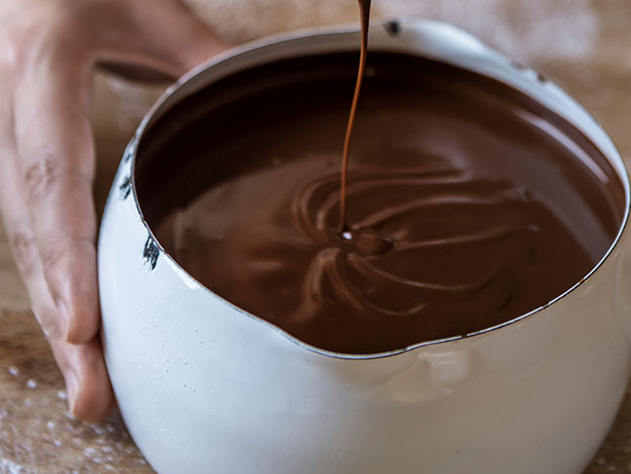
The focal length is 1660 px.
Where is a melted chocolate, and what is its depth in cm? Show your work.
Position in the image: (409, 200)
Endpoints: (136, 181), (620, 216)
Apparent span = √((620 - 136)² + (216 - 181)²) = 485 px
Actual span ≈ 13.5 cm
Distance = focal length · actual span / apparent span = 1660 · 13.5 / 485 = 46.2 cm
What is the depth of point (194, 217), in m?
0.451
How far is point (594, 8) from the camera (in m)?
0.646
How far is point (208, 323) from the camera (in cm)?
39.9
